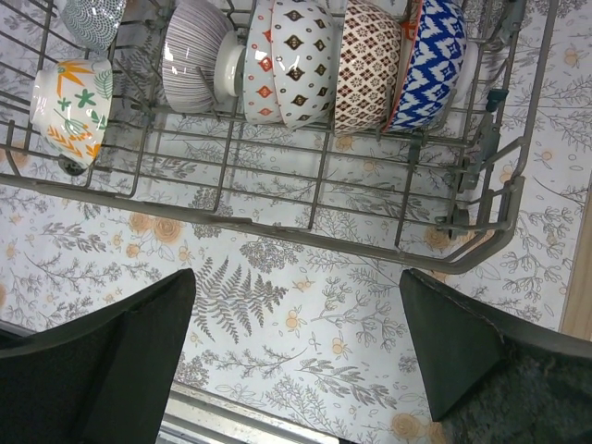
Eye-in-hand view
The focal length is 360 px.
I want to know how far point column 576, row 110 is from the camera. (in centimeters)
35.4 cm
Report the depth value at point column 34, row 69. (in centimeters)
50.8 cm
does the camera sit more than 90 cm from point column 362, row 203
no
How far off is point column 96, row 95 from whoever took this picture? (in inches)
13.9 in
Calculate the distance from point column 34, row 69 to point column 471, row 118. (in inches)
22.9 in
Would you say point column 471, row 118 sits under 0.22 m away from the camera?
no
